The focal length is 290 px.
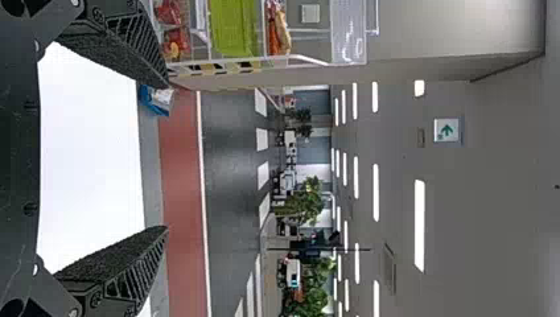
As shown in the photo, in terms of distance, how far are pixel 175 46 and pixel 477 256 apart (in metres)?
3.121

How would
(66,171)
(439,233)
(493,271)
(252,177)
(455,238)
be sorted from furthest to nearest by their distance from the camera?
(252,177)
(439,233)
(455,238)
(493,271)
(66,171)

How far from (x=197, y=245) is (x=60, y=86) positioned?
9.513 ft

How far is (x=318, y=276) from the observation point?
1081.8 cm

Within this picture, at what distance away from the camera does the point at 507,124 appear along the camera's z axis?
225.1cm

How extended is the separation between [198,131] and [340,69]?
167.4cm

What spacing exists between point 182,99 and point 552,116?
2853 mm

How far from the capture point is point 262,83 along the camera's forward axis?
8.691ft

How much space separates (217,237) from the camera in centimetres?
363.6

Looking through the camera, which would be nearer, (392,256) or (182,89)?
(182,89)

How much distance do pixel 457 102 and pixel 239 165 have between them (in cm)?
331.0

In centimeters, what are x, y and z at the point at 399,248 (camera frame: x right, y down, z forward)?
(205.5, 158.0, 490.3)

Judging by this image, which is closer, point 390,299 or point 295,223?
point 390,299

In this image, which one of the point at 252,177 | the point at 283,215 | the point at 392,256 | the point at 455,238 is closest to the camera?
the point at 455,238

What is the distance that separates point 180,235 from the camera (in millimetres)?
2626

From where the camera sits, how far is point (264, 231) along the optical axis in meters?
7.096

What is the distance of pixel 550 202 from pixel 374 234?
16.524 ft

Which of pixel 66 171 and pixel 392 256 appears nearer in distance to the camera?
pixel 66 171

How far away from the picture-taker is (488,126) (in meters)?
2.492

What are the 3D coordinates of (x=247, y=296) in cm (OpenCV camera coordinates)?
(-58.7, 251.4, 514.0)

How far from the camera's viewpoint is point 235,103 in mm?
4829

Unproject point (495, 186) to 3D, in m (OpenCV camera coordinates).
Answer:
(1.838, 0.252, 2.413)

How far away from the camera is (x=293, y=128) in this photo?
1111.0 centimetres
